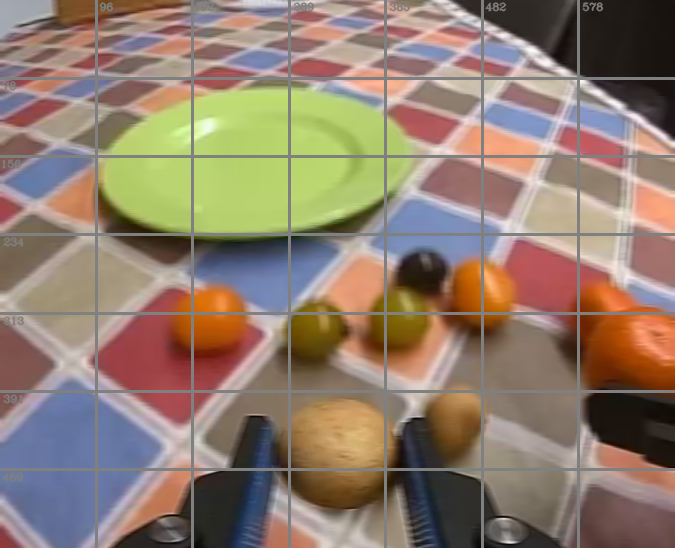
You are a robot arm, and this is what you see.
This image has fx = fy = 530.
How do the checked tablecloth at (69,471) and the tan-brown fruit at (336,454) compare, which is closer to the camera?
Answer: The tan-brown fruit
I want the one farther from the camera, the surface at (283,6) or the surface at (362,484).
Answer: The surface at (283,6)
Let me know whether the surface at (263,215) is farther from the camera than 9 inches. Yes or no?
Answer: Yes
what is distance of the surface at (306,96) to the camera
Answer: 17 inches
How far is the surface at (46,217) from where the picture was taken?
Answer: 13 inches
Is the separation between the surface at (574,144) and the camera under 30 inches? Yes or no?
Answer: Yes
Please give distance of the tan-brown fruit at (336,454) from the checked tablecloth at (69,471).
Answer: 6 inches
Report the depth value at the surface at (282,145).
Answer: 15 inches
